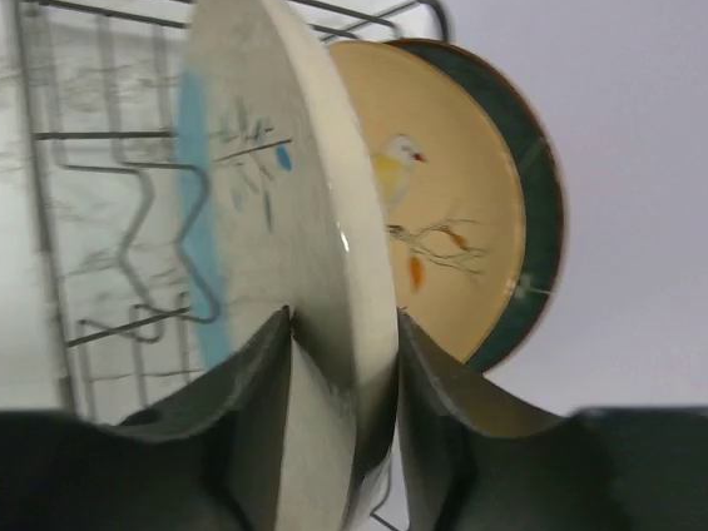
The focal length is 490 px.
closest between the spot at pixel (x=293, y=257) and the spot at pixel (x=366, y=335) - The spot at pixel (x=366, y=335).
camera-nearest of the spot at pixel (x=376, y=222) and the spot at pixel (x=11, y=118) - The spot at pixel (x=376, y=222).
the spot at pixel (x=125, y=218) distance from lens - 11.6in.
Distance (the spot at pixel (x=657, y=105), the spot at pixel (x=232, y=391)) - 14.9in.
